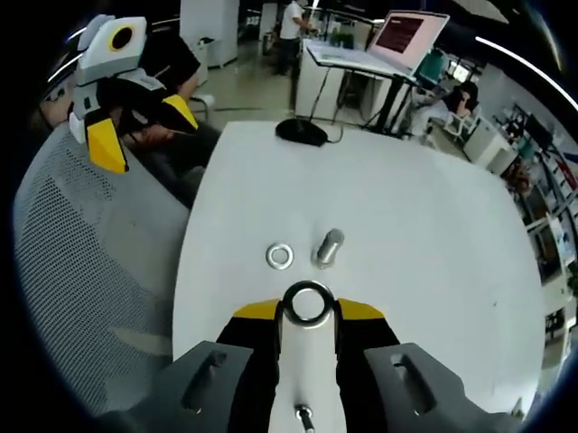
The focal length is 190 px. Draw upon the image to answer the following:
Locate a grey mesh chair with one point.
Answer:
(81, 262)

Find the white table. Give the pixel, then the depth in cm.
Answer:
(424, 225), 30.8 cm

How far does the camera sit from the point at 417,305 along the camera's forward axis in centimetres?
22.5

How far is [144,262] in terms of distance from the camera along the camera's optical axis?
7.03 inches

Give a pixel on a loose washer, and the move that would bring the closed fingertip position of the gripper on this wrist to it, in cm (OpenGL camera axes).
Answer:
(280, 256), offset (-3.9, 0.1, -11.9)

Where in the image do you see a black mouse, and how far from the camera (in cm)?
[301,132], 36.7 cm

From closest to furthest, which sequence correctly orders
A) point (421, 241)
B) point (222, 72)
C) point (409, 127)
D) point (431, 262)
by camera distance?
point (431, 262)
point (421, 241)
point (409, 127)
point (222, 72)

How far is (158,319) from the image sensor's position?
175 millimetres

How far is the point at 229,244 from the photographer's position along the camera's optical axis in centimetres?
24.7

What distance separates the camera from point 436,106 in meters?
1.38

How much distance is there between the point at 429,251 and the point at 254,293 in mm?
292

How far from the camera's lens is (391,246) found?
0.902 ft

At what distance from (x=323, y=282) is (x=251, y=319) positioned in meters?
0.17

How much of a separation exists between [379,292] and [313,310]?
95mm

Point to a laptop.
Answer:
(397, 36)

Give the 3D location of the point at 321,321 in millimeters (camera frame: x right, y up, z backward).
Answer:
(14, -77, -123)

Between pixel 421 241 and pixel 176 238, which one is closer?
pixel 176 238

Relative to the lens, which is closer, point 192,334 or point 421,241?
point 192,334

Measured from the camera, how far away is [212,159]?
334mm

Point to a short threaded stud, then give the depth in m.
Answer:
(328, 246), 0.204 m

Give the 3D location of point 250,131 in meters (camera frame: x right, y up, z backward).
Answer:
(-0.116, 0.192, -0.393)

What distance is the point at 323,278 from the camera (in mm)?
237

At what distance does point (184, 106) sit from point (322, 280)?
250 millimetres
